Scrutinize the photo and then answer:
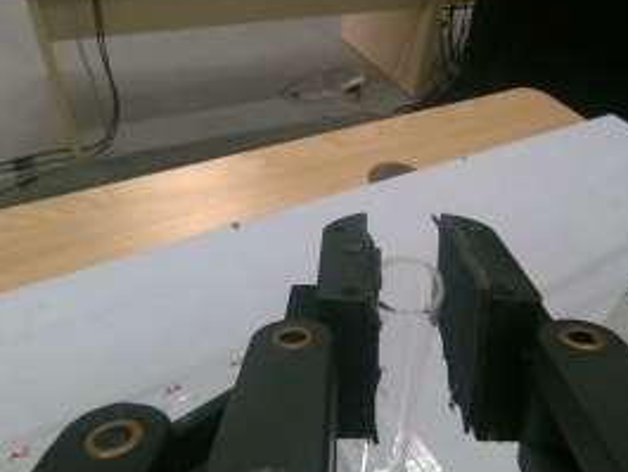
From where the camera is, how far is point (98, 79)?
73.09 inches

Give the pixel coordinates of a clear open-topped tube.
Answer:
(406, 349)

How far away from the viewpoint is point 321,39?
7.495 feet

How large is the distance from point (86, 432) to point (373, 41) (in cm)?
219.4

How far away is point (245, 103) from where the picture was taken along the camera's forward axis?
6.051ft

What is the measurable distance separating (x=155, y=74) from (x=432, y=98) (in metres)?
1.028

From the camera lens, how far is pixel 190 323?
0.288 m

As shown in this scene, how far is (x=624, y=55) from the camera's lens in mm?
1038

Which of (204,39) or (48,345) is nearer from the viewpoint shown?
(48,345)

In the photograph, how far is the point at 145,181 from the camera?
409mm

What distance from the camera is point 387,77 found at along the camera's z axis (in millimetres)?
2053

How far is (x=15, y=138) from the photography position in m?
1.600

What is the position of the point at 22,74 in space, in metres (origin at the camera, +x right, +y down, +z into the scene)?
(-1.010, -0.560, 1.876)

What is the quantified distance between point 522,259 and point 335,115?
1542mm

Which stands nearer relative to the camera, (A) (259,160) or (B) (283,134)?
(A) (259,160)

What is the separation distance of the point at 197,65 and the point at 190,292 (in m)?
1.895

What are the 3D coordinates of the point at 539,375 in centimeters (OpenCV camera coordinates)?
(3.2, 2.0, 7.0)
